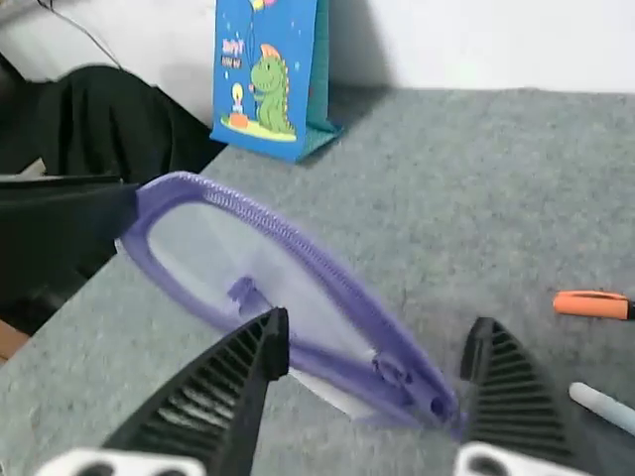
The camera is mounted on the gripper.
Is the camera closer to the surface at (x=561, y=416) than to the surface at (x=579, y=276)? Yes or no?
yes
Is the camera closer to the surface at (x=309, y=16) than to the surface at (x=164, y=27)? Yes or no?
yes
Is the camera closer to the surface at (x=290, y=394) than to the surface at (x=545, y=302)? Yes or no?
no
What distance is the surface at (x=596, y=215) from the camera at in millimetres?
313 millimeters
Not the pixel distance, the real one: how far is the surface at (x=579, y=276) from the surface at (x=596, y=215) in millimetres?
51 millimeters
